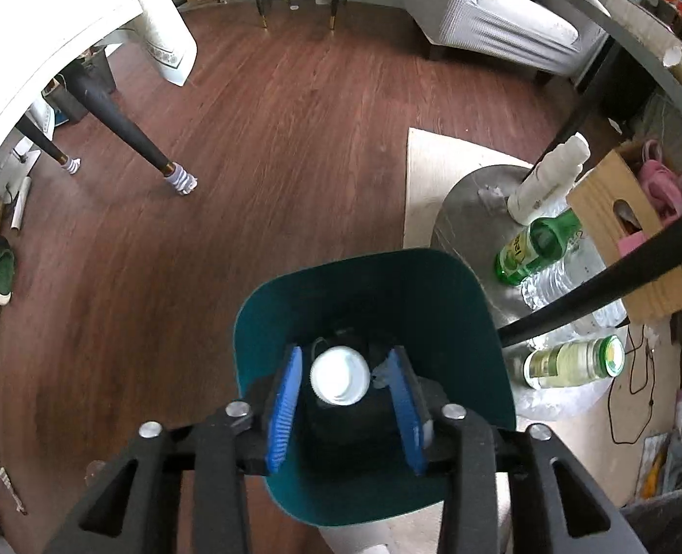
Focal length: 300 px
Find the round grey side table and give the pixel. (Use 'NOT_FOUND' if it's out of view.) 468,208
